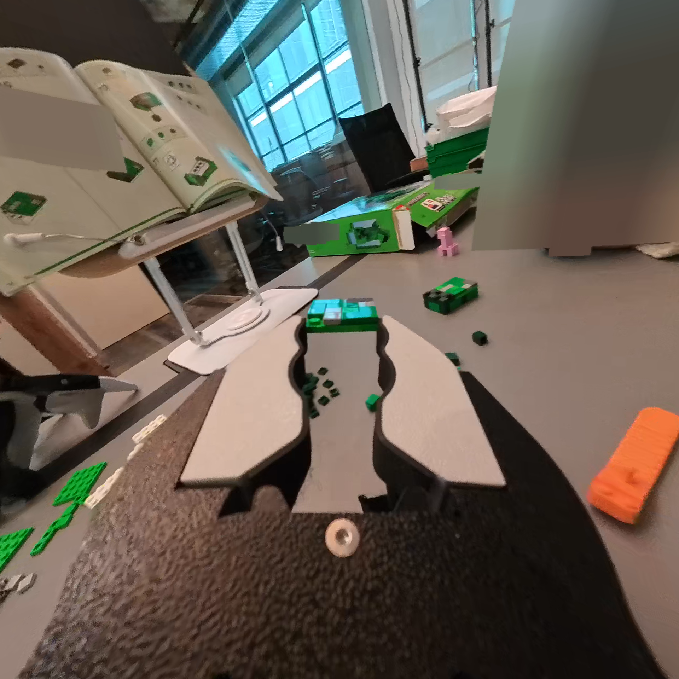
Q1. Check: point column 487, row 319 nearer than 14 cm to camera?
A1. no

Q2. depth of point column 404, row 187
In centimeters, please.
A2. 61.3 cm

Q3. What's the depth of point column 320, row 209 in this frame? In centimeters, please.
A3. 369.6 cm

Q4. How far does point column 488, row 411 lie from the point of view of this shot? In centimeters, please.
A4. 7.9 cm

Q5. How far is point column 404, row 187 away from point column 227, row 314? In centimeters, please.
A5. 45.4 cm

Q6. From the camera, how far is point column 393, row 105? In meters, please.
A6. 3.734 m

